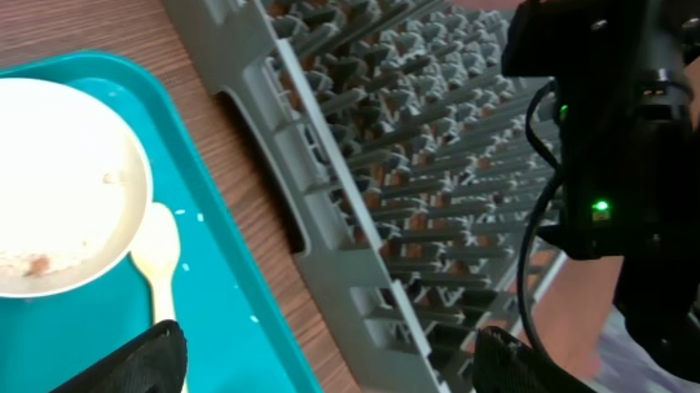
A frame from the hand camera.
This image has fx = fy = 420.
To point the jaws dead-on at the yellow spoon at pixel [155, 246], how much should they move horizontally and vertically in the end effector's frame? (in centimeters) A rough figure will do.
Shift 12 centimeters to the left and 9 centimeters down.

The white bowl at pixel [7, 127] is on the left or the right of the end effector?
I'd say left.

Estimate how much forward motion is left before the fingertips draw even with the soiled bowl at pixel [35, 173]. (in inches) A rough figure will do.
6 inches in the pointing direction.

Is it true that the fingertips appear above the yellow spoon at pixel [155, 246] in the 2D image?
No.

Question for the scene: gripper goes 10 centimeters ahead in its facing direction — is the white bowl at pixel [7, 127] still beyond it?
yes

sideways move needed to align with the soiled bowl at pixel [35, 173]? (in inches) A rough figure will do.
Estimate: 7 inches to the left.

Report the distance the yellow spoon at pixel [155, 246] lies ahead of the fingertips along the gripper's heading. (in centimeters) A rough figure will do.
18 centimeters in the pointing direction.

